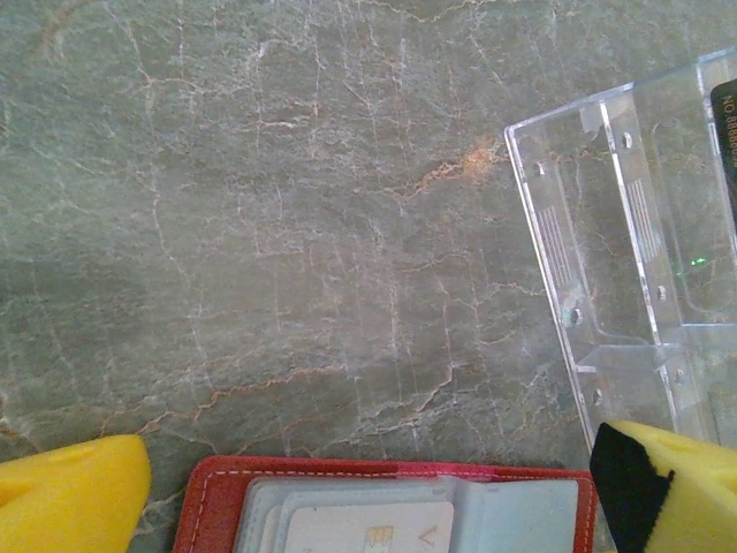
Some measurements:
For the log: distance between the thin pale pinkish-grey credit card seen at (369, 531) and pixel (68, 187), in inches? Roughly 4.3 in.
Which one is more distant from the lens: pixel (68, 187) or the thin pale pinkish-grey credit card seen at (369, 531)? The thin pale pinkish-grey credit card seen at (369, 531).
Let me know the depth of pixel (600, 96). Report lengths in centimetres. Roughly 16.5 cm.
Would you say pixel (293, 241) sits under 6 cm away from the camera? No.
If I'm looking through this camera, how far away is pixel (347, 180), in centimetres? Roughly 13.1 cm.
